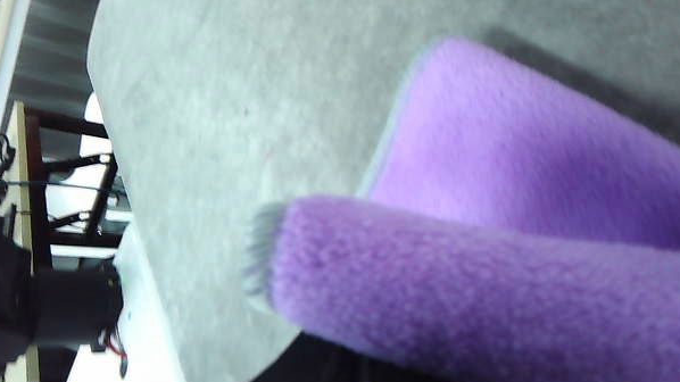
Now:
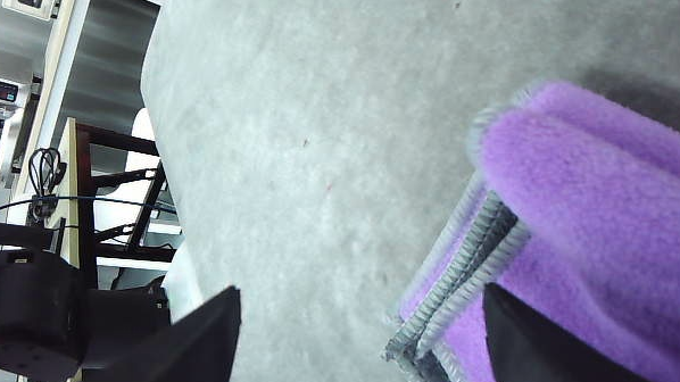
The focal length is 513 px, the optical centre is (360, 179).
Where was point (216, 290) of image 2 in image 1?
[165, 262]
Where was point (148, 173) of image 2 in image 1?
[102, 157]
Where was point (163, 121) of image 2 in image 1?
[109, 98]
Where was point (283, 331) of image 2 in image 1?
[228, 294]
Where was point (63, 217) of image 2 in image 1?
[13, 204]
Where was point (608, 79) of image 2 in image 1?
[506, 36]
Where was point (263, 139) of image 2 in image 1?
[206, 110]
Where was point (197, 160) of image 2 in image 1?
[144, 136]
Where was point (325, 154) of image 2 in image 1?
[264, 121]
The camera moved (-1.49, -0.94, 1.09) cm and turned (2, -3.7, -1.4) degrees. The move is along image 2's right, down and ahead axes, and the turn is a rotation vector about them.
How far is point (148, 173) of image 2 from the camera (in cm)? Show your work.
Same point in image 1: (102, 157)
Lens distortion: small
Corrected for the turn = (102, 157) rotated by (-2, 3.7, 1.4) degrees = (143, 170)
Parallax in x = 143 − 148 = -5 px, too small to triangulate
Estimated depth ≈ 146.1 cm
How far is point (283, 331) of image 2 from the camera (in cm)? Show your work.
Same point in image 1: (228, 294)
Lens distortion: small
Corrected for the turn = (228, 294) rotated by (-2, 3.7, 1.4) degrees = (259, 308)
Parallax in x = 259 − 283 = -24 px
Pixels from centre = 259 − 360 = -101 px
Depth = (focal length × move right − pixels from centre × move ahead) ÷ parallax = (513 × (-1.49) − (-101) × 1.09) ÷ (-24) = (-764.37 − (-110.09)) ÷ (-24) = -654.28 ÷ (-24) = 27.3 cm
